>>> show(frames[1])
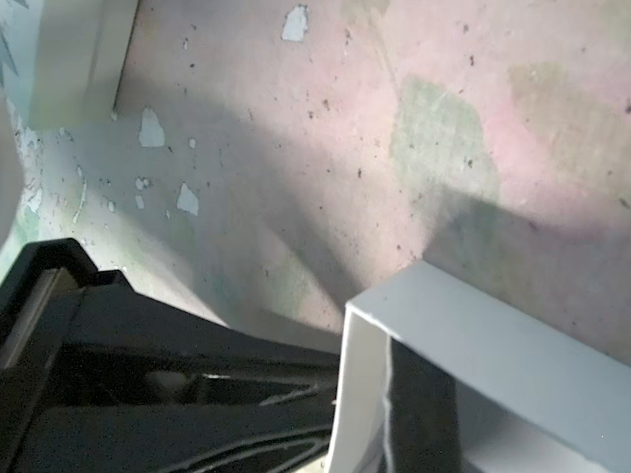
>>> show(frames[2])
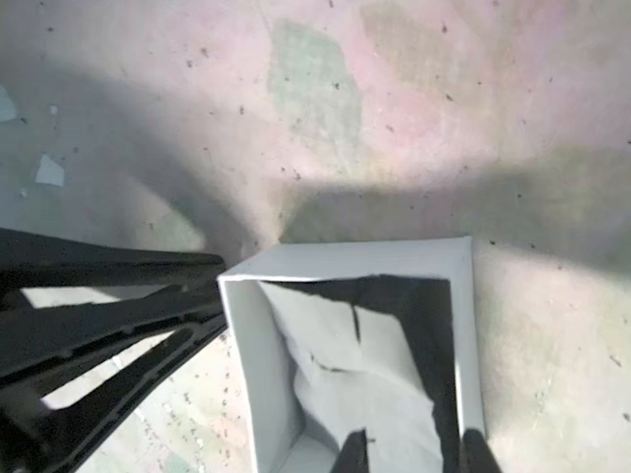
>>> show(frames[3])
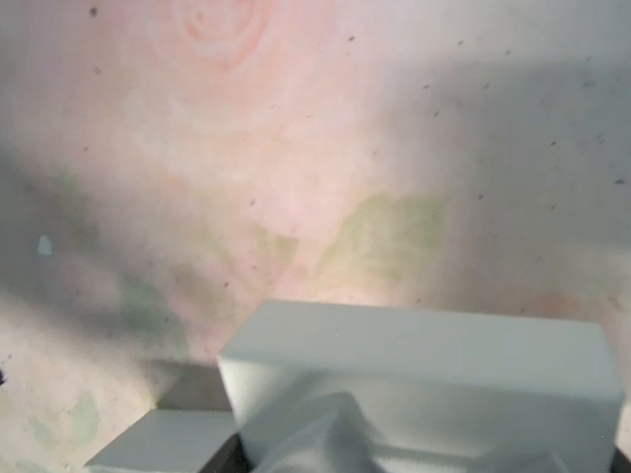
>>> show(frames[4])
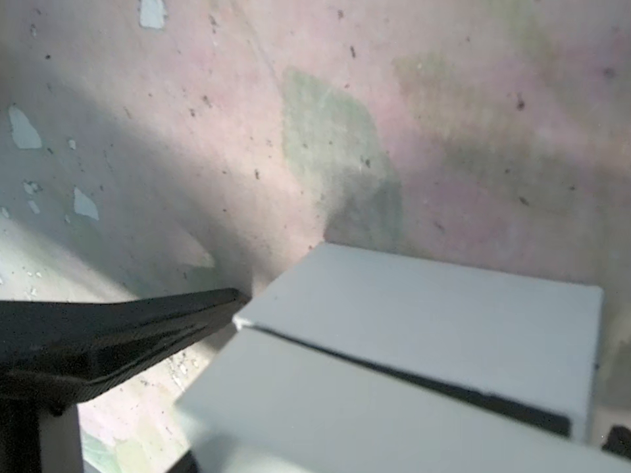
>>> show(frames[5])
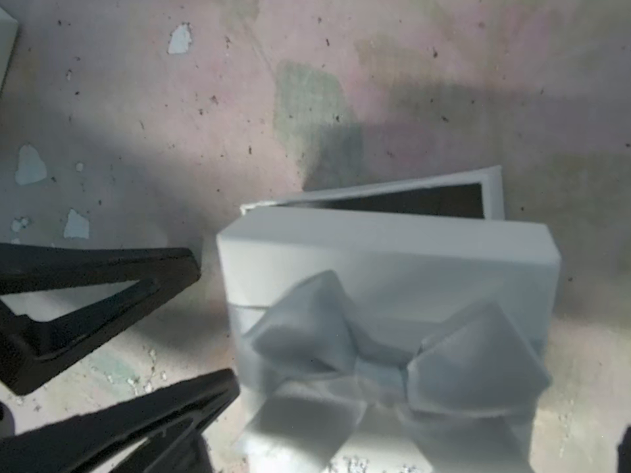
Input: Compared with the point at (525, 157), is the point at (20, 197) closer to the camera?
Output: no
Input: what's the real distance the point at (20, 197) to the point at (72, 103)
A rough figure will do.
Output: approx. 6 cm
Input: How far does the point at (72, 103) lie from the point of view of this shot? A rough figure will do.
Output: approx. 21 cm
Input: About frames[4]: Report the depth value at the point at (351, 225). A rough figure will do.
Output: approx. 12 cm
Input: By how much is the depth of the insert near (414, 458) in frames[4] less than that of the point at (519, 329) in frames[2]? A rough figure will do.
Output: 7 cm
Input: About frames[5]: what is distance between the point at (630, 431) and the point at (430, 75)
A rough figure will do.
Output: approx. 10 cm
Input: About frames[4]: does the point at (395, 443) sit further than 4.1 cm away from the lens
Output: yes
